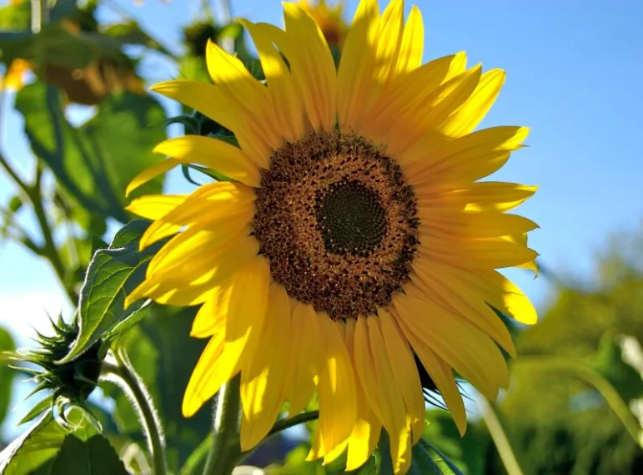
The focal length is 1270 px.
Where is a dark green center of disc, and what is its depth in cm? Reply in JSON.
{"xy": [350, 219], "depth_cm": 55.2}
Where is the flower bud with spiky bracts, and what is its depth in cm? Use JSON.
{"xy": [61, 375], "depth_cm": 48.3}
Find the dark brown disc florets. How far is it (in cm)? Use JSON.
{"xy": [336, 223], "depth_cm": 54.6}
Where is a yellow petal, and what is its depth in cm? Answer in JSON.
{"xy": [266, 371], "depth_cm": 46.6}
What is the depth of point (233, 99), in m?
0.47
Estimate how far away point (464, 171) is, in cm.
51.6
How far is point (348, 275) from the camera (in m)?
0.54
